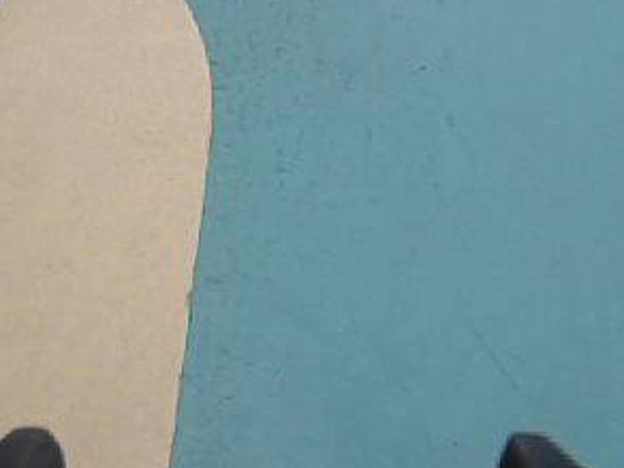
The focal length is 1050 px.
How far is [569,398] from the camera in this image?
1.375ft

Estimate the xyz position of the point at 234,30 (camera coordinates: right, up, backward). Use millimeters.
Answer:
(-34, 89, -462)

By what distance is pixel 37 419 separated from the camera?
37.5 centimetres

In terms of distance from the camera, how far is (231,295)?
41.0 centimetres

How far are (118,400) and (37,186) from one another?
93mm

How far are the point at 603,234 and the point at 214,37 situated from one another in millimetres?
186

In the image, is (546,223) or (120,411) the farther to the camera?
(546,223)

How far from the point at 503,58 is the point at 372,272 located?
0.126 m

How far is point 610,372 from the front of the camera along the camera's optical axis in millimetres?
427

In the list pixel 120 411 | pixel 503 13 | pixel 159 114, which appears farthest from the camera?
pixel 503 13

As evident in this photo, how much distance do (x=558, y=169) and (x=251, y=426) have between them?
178 millimetres

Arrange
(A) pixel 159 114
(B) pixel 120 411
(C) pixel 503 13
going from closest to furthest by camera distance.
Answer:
(B) pixel 120 411 < (A) pixel 159 114 < (C) pixel 503 13

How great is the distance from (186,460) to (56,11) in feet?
0.658

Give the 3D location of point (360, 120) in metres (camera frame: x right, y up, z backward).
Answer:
(0.021, 0.049, -0.454)

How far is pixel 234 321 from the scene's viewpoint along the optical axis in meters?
0.406

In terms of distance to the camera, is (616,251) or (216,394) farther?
(616,251)

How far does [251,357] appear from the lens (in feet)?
1.315

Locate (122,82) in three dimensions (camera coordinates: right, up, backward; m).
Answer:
(-0.080, 0.064, -0.441)

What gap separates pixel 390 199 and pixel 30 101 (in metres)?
0.154

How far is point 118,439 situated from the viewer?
37.8cm

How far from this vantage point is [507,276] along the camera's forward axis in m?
0.436

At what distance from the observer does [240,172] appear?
1.422ft

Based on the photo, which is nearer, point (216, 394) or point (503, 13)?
point (216, 394)
